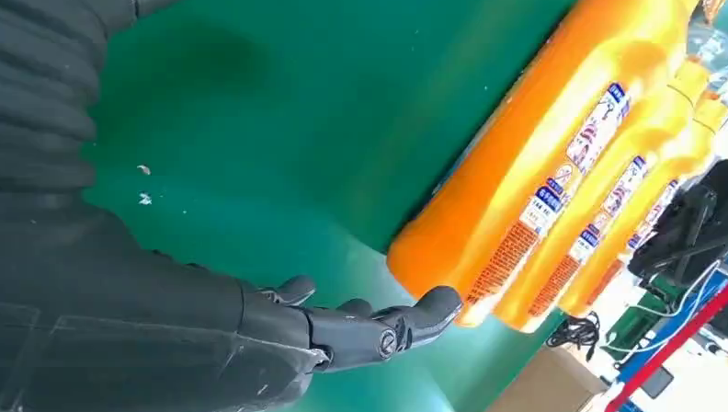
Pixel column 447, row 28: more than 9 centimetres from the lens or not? Yes
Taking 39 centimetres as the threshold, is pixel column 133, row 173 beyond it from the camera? No
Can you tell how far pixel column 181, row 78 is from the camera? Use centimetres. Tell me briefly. Close to 15.2 centimetres.
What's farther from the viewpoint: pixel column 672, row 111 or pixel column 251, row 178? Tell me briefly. Pixel column 672, row 111, I'd say.
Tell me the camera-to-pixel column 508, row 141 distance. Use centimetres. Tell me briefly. 23.9 centimetres, roughly.
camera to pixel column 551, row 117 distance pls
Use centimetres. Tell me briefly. Pixel column 551, row 117 sits about 23.3 centimetres away.
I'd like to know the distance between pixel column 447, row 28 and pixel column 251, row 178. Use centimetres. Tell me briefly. About 13.2 centimetres.
